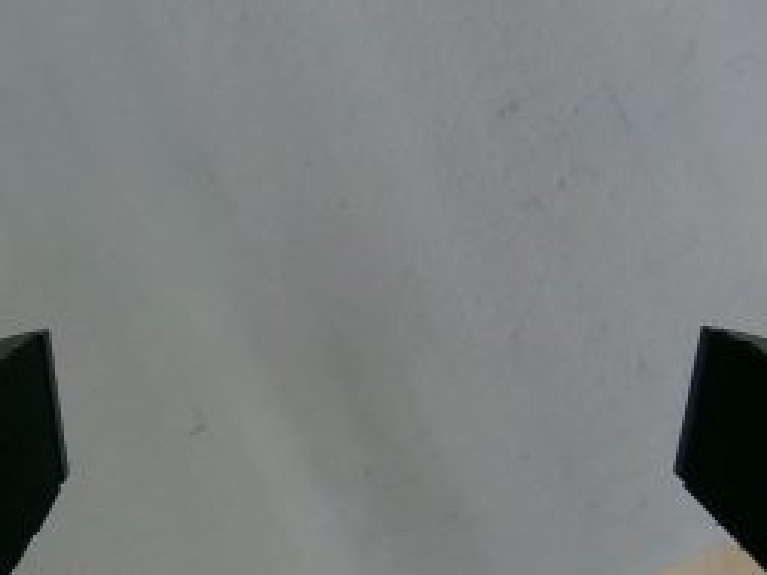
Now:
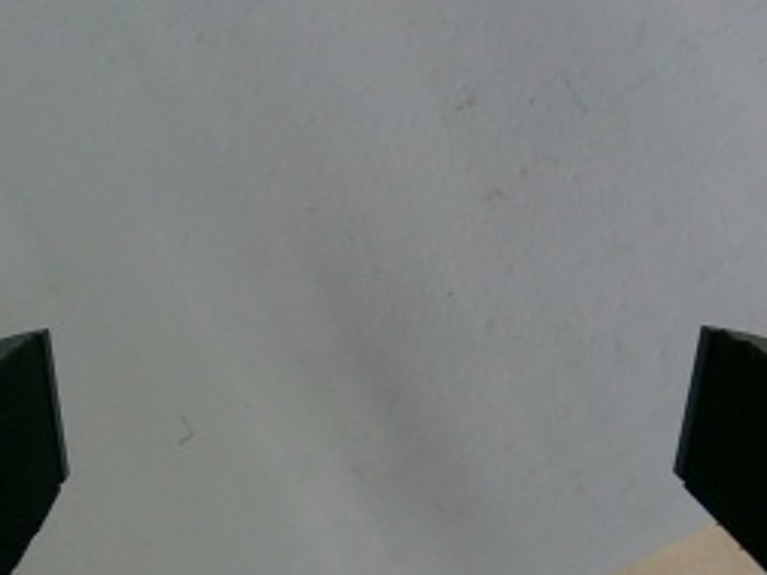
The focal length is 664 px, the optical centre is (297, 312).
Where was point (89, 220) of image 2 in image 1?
[113, 198]
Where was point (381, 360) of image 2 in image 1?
[404, 363]
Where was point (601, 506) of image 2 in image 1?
[612, 523]
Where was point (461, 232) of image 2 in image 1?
[494, 239]
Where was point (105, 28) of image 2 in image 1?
[144, 1]
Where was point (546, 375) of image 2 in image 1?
[568, 389]
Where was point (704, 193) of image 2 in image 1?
[738, 217]
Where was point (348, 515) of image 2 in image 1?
[358, 518]
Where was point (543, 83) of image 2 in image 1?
[588, 94]
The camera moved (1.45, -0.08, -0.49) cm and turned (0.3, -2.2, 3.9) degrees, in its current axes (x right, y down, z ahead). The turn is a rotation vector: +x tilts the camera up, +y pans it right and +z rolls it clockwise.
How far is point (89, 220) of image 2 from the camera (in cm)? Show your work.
Same point in image 1: (113, 198)
Lens distortion: small
With the camera's turn undone = (113, 198) rotated by (-0.3, 2.2, -3.9) degrees = (133, 214)
Shift in x = 133 - 89 = 44 px
Pixels from centre = 133 - 297 = -164 px
Depth = (focal length * move right - pixels from centre * move ahead) / shift = (664 * 1.45 - (-164) * (-0.49)) / 44 = (962.8 - 80.36) / 44 = 882.44 / 44 = 20.1 cm
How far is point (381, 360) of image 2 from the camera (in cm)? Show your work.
Same point in image 1: (404, 363)
Lens distortion: small
With the camera's turn undone = (404, 363) rotated by (-0.3, 2.2, -3.9) degrees = (434, 359)
Shift in x = 434 - 381 = 53 px
Pixels from centre = 434 - 297 = 137 px
Depth = (focal length * move right - pixels from centre * move ahead) / shift = (664 * 1.45 - 137 * (-0.49)) / 53 = (962.8 - (-67.13)) / 53 = 1029.93 / 53 = 19.4 cm
